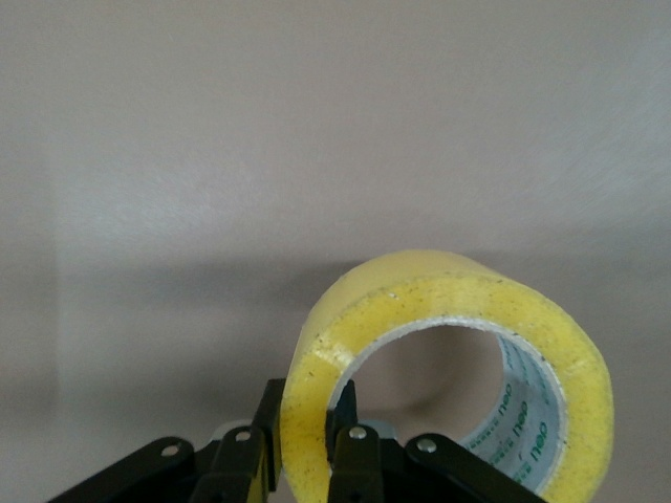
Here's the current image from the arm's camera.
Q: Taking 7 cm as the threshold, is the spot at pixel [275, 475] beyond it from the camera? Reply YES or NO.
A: YES.
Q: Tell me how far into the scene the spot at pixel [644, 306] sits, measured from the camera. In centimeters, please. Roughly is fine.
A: 22 cm.
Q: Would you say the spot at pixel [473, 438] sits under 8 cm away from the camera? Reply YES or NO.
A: NO.
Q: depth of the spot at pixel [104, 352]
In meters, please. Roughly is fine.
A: 0.24 m.
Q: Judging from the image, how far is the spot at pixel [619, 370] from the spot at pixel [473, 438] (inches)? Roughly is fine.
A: 4 in.
